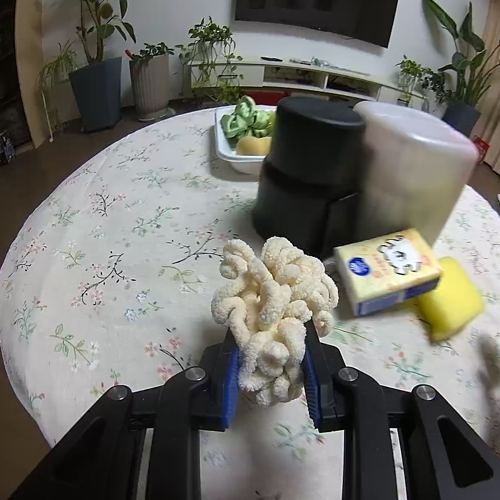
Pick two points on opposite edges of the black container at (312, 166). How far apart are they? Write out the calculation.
Physical size ≈ 7.5 cm
Edges: (262, 166), (358, 186)
Size in the image = √((358 - 262)² + (186 - 166)²) = 98 px
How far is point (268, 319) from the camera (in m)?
0.099
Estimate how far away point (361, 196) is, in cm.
20.3
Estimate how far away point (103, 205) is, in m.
0.234
